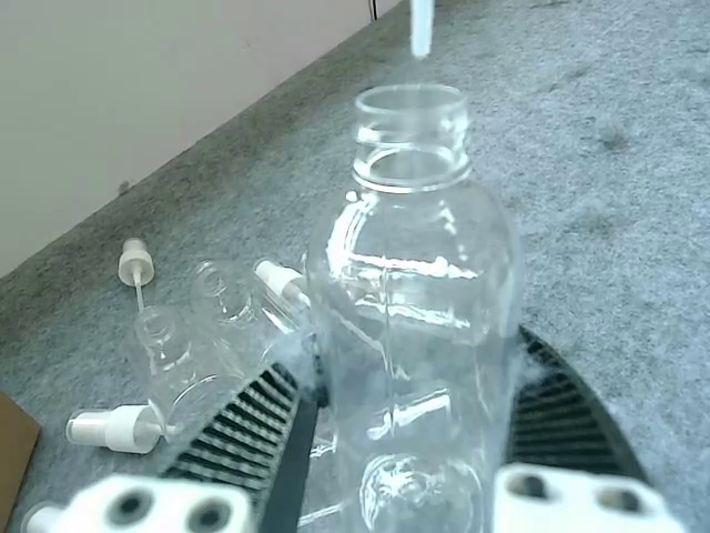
The camera is separated from the spot at pixel (x=90, y=162) by 45 cm.
From where the picture was taken, the spot at pixel (x=80, y=291) is about 37 cm away.
In terms of distance to the camera, between the spot at pixel (x=89, y=379) and the spot at pixel (x=53, y=177) the larger belongs to the spot at pixel (x=53, y=177).
By my estimate, the spot at pixel (x=663, y=168) is 30 cm from the camera.
Looking at the spot at pixel (x=642, y=30) and the spot at pixel (x=509, y=278), the one further back is the spot at pixel (x=642, y=30).
Measured point to point, the spot at pixel (x=90, y=162) and the spot at pixel (x=53, y=177) are 3 cm apart.
The real-world distance between the spot at pixel (x=80, y=291) and the spot at pixel (x=509, y=278) is approximately 30 cm.
